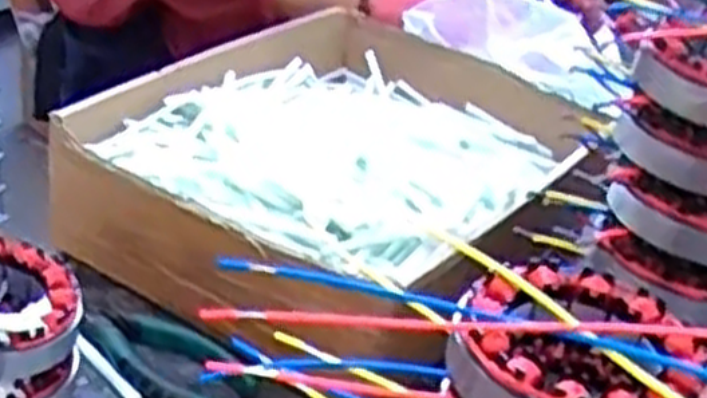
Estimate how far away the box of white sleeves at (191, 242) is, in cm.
70.1
